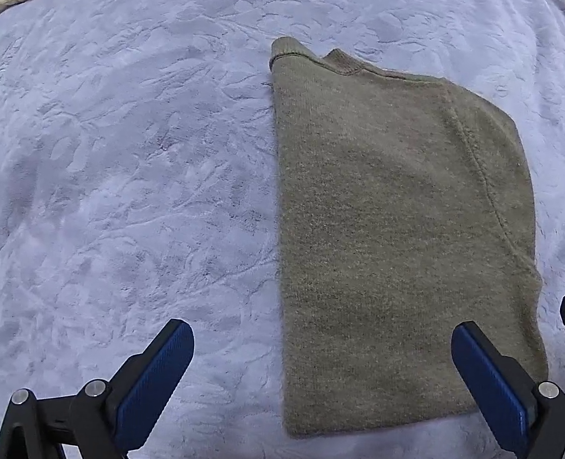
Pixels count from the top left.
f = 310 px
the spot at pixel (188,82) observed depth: 10.4 in.
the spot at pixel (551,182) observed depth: 9.7 in.
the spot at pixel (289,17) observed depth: 11.3 in.
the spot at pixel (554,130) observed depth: 10.5 in.
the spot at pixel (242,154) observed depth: 9.7 in.
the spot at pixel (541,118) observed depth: 10.6 in.
